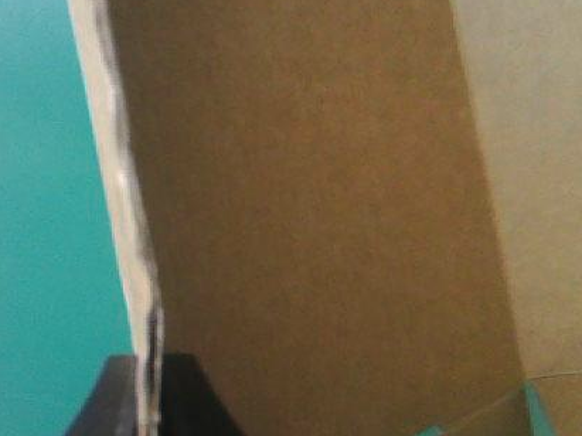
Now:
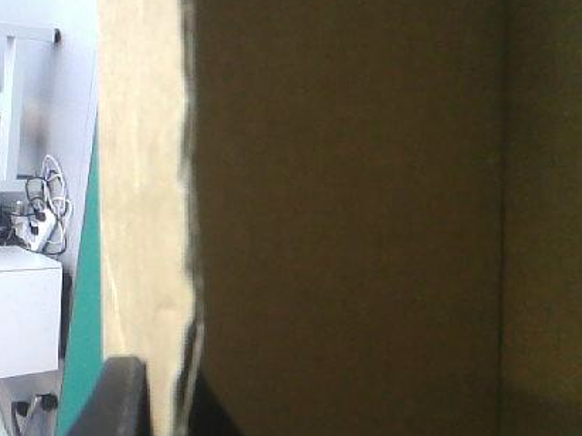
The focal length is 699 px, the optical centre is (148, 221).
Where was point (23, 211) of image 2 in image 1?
out of view
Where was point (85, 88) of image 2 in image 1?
out of view
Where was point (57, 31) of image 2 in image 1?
out of view
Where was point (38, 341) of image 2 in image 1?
out of view
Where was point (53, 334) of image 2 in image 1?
out of view
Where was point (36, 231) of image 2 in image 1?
out of view
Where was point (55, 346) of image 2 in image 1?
out of view
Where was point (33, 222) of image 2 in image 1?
out of view
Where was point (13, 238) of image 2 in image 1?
out of view
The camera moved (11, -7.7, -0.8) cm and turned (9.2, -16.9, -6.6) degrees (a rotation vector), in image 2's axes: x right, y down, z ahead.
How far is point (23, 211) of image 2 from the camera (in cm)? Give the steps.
Same point in image 1: out of view, so can't triangulate
Depth by eye ≈ 311.6 cm
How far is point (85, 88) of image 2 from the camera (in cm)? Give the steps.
Same point in image 1: out of view, so can't triangulate
Depth by eye ≈ 263.3 cm
